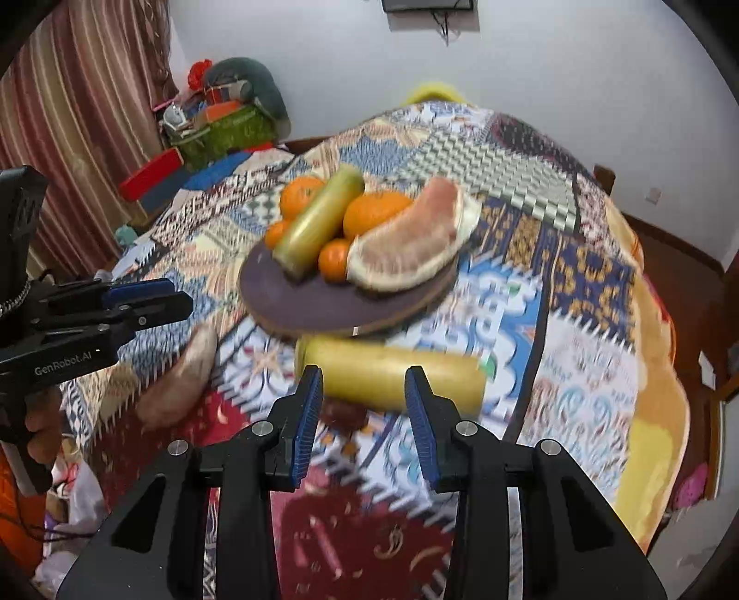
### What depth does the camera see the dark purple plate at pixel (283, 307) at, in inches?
8.7 in.

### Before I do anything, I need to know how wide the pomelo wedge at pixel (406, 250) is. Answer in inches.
2.0 in.

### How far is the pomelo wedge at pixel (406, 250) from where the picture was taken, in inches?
8.0 in.

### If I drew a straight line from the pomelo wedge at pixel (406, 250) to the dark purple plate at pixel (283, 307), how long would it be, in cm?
10.5 cm.

